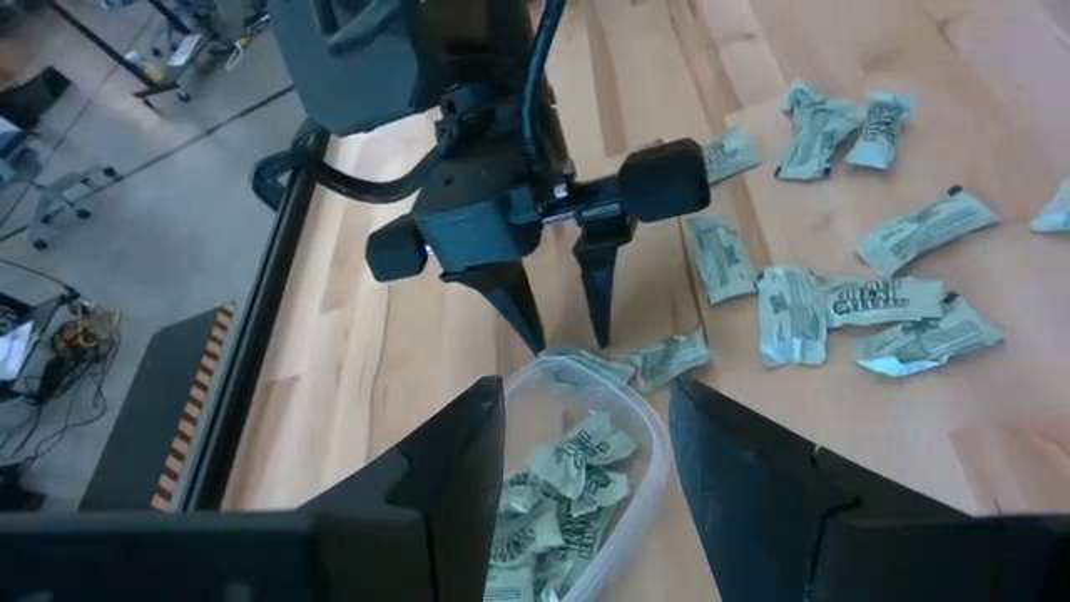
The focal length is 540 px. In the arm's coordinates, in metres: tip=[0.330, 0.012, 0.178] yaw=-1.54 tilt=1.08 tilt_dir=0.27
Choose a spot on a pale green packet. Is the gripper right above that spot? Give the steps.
Pale green packet: pixel (723, 258)
Where the gripper would land: (729, 582)
Gap right in the picture ≈ 0.034 m
Gap up in the picture ≈ 0.161 m
Picture right, in the arm's axes = (cos(yaw), sin(yaw)) = (cos(-1.54), sin(-1.54)) = (0.031, -1.000)
Picture up, in the arm's axes = (-sin(yaw), cos(yaw)) = (1.000, 0.031)
Move = gap right · picture right + gap up · picture up = 0.034 · (0.031, -1.000) + 0.161 · (1.000, 0.031) = (0.162, -0.029) m
Goal = tip + move = (0.330, 0.012) + (0.162, -0.029) = (0.492, -0.017) m
Length of the move = √(0.162² + (-0.029)²) = 0.165 m
Lined up (within 0.02 m)? 0.165 ≥ 0.02, so no
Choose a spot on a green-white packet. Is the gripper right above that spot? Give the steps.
Green-white packet: pixel (930, 226)
Where the gripper would land: (729, 582)
Gap right in the picture ≈ 0.131 m
Gap up in the picture ≈ 0.143 m
Picture right, in the arm's axes = (cos(yaw), sin(yaw)) = (cos(-1.54), sin(-1.54)) = (0.031, -1.000)
Picture up, in the arm's axes = (-sin(yaw), cos(yaw)) = (1.000, 0.031)
Move = gap right · picture right + gap up · picture up = 0.131 · (0.031, -1.000) + 0.143 · (1.000, 0.031) = (0.147, -0.127) m
Goal = tip + move = (0.330, 0.012) + (0.147, -0.127) = (0.477, -0.115) m
Length of the move = √(0.147² + (-0.127)²) = 0.194 m
Lined up (within 0.02 m)? 0.194 ≥ 0.02, so no
